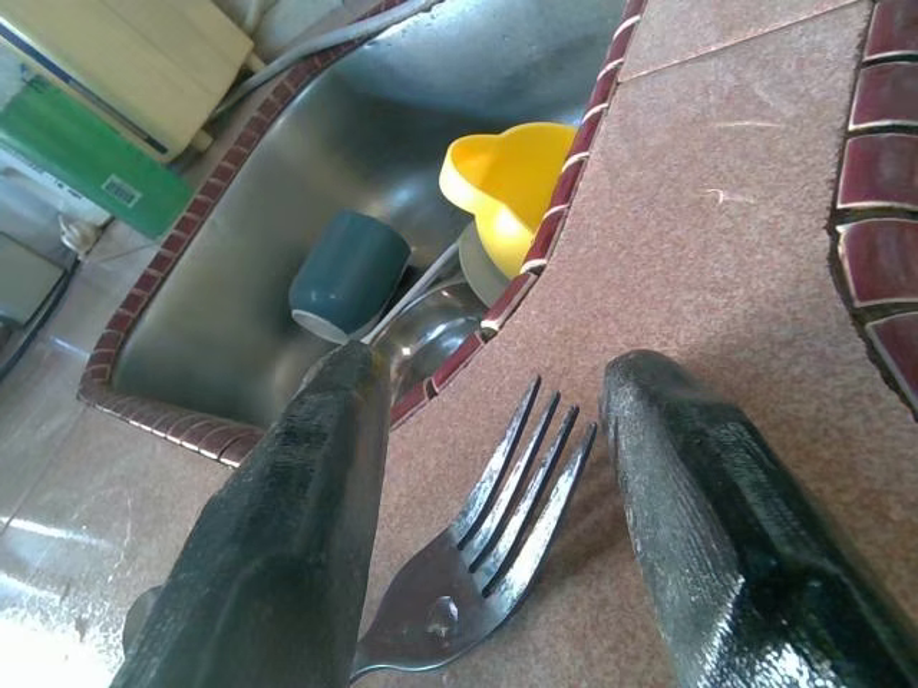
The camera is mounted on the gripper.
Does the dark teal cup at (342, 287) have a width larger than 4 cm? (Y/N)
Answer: Y
